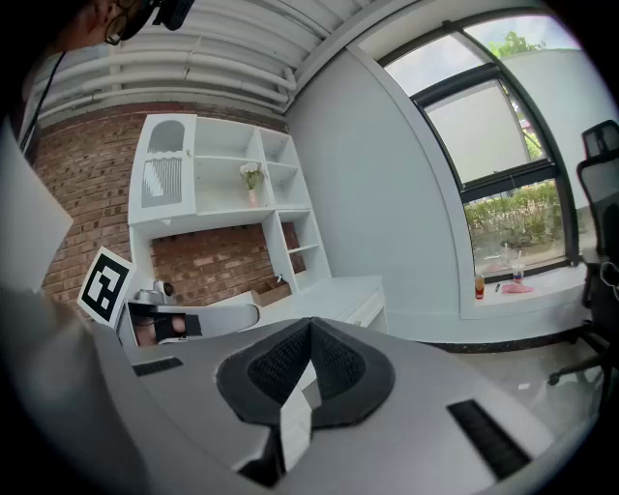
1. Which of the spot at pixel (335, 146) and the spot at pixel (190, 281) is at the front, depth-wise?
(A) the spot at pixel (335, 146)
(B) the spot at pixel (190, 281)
B
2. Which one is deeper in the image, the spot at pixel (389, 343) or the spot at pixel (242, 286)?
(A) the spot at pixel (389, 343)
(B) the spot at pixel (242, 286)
B
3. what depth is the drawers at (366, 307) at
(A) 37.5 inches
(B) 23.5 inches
B
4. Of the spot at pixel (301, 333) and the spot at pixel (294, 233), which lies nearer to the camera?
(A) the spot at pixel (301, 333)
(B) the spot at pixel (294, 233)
A
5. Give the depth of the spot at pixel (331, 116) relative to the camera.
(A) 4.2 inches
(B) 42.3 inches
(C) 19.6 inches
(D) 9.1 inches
B
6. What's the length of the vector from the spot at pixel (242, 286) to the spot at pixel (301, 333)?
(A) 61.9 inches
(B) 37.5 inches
B
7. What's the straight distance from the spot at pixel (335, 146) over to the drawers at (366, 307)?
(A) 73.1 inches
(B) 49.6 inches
B
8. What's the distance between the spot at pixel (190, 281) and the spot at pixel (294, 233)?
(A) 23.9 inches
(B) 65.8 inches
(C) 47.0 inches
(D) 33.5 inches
D
